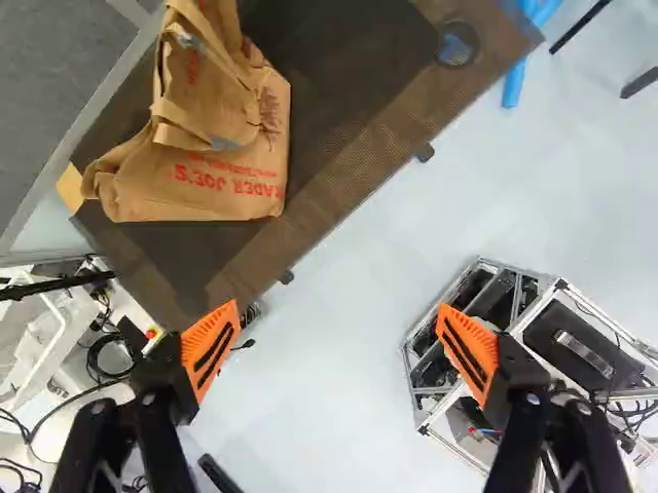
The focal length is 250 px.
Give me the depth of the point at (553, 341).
64.2cm.
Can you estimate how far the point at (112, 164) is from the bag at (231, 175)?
19.1cm.
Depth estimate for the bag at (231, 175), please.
44.3cm.
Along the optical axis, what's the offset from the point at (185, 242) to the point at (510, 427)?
-53.8cm.
